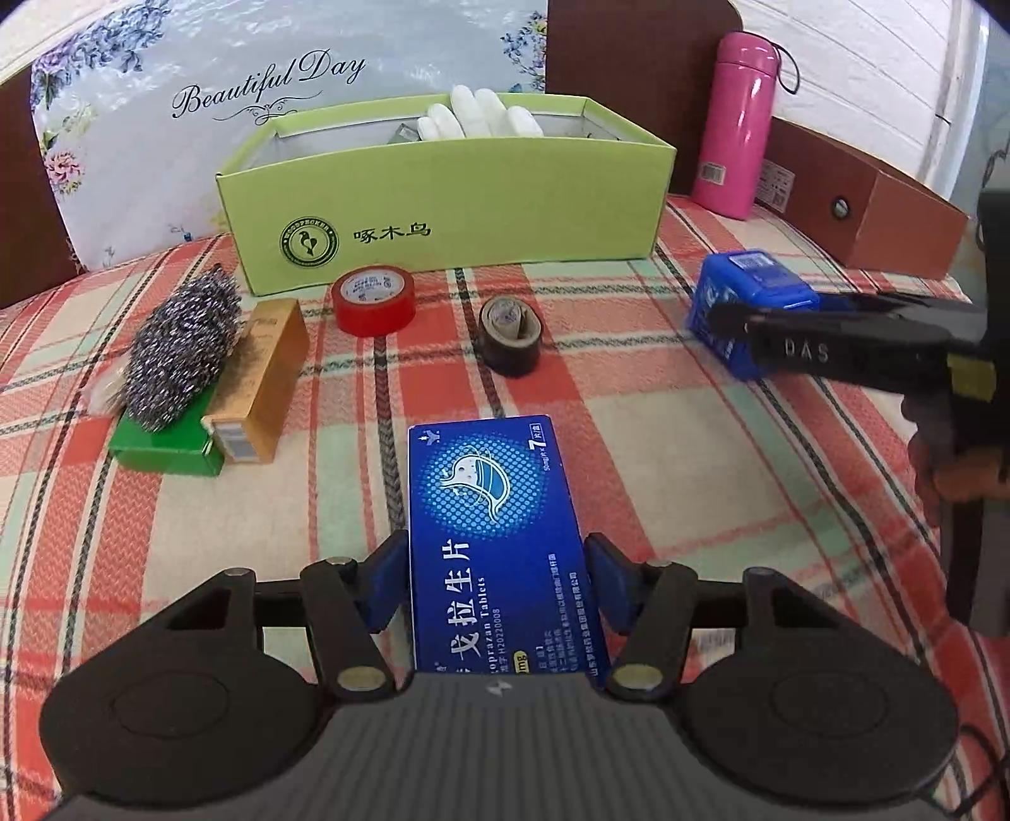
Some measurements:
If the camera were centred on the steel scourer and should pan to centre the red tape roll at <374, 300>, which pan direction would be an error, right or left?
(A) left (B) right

A

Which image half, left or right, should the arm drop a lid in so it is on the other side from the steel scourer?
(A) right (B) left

A

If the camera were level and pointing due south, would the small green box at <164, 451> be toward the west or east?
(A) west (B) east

B

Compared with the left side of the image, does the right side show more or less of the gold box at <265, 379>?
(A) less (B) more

A

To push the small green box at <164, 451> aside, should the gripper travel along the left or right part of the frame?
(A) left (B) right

A

